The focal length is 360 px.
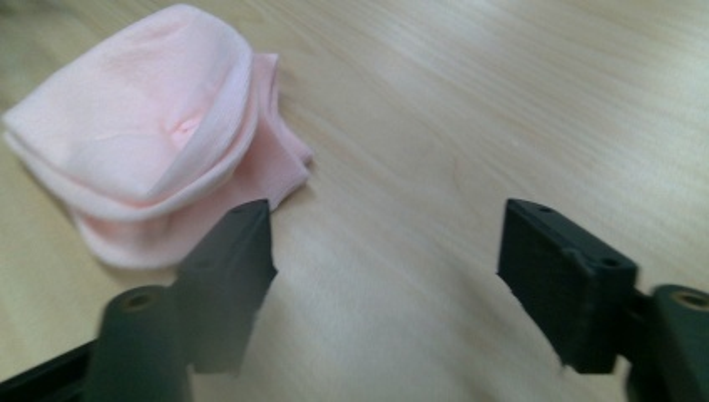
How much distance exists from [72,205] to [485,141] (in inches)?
5.90

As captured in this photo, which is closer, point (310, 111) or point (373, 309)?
point (373, 309)

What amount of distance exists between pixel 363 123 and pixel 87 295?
0.116 m

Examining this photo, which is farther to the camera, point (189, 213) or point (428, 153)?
point (428, 153)

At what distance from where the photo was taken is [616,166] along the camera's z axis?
0.482 ft

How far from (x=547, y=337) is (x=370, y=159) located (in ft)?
0.290

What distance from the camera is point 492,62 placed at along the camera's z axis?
0.595 ft

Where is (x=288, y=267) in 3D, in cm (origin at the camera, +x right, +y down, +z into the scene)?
(-2.1, 2.2, 11.9)

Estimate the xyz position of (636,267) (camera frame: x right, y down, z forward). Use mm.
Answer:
(50, 12, 64)

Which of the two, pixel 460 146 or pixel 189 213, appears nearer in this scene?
pixel 189 213

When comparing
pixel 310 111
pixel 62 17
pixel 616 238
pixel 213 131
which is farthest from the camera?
pixel 62 17

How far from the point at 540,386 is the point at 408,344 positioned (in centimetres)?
3.8

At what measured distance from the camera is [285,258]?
0.121 m

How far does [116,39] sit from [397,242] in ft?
0.416

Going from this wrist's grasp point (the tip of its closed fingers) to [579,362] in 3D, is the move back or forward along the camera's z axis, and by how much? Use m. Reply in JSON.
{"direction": "back", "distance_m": 0.043}

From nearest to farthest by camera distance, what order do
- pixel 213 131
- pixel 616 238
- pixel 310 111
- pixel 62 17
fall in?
pixel 213 131 → pixel 616 238 → pixel 310 111 → pixel 62 17

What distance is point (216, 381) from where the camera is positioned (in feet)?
0.329

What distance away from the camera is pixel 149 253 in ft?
0.369

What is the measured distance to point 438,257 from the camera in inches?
4.84

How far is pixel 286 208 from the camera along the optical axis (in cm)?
13.1

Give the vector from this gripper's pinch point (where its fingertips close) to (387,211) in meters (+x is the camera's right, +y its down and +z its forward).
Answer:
(0.003, -0.002, 0.020)

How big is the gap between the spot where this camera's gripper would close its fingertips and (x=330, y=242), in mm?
22

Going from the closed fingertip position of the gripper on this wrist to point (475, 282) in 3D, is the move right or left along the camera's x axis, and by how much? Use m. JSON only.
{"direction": "right", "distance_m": 0.031}

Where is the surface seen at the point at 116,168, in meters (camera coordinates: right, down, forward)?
(-0.070, -0.010, 0.107)

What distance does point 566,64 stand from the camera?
0.182 meters

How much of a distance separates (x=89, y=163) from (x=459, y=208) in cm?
12.3

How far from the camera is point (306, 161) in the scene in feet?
0.465
